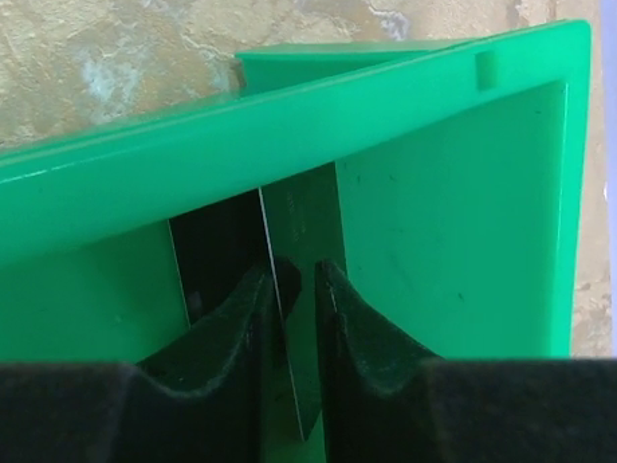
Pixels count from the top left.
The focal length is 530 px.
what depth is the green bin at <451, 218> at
138 mm
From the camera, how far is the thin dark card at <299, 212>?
160 mm
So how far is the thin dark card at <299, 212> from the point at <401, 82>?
85 mm
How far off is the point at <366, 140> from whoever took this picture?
76 mm
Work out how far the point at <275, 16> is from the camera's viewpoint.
150 mm
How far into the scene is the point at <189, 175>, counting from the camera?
61 mm
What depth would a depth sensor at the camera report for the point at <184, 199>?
61 mm
